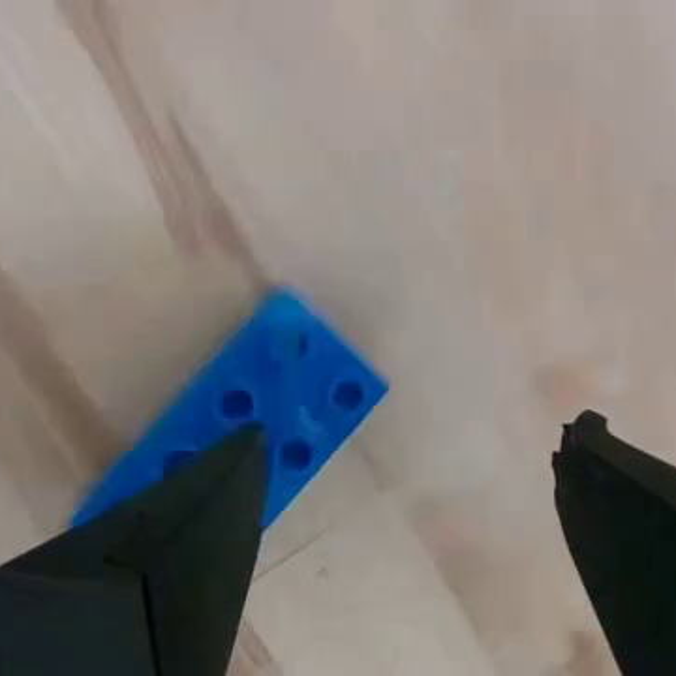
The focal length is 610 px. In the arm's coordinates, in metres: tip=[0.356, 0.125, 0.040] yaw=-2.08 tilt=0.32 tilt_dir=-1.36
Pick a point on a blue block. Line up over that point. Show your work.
Blue block: at (288, 378)
Going straight down, the gripper lands at: (353, 396)
Error right in the image ≈ -0.020 m
Error up in the image ≈ 0.012 m
Image right, in the arm's axes = (cos(yaw), sin(yaw)) = (cos(-2.08), sin(-2.08)) = (-0.487, -0.873)
Image up, in the arm's axes = (-sin(yaw), cos(yaw)) = (0.873, -0.487)
Move = error right × image right + error up × image up = -0.020 × (-0.487, -0.873) + 0.012 × (0.873, -0.487) = (0.020, 0.012) m
New position = tip + move = (0.356, 0.125) + (0.020, 0.012) = (0.376, 0.137) m
Distance to move = √(0.020² + 0.012²) = 0.023 m
Lined up already (within 0.02 m)? 0.023 ≥ 0.02, so no
